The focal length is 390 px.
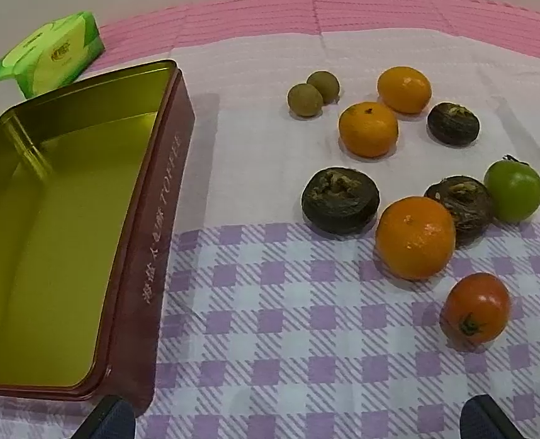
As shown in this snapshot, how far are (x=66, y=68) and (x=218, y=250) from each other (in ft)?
1.052

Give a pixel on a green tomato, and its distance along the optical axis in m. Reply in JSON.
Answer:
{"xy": [514, 190], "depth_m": 0.183}

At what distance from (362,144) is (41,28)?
1.363 ft

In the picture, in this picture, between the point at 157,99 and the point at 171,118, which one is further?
the point at 157,99

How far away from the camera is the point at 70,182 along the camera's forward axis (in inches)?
10.47

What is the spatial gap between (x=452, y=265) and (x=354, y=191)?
0.214ft

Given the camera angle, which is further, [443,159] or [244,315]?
[443,159]

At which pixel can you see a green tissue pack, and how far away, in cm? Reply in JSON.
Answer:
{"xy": [45, 58], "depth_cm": 33.6}

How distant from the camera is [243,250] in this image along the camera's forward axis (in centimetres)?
20.7

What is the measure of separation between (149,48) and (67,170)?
0.198 meters

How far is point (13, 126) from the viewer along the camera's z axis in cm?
28.0

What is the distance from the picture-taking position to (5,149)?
0.273m

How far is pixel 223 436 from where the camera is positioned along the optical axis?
148 millimetres

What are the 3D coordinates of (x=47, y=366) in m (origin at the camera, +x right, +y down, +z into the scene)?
(-0.126, 0.076, 0.179)

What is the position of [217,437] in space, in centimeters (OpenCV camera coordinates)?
(-2.4, 9.3, 14.8)

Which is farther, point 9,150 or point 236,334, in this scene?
point 9,150

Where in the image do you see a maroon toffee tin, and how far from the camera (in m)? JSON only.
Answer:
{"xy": [149, 261], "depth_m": 0.184}

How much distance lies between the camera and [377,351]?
164mm

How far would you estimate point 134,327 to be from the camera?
6.22 inches

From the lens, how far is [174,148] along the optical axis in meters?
0.238
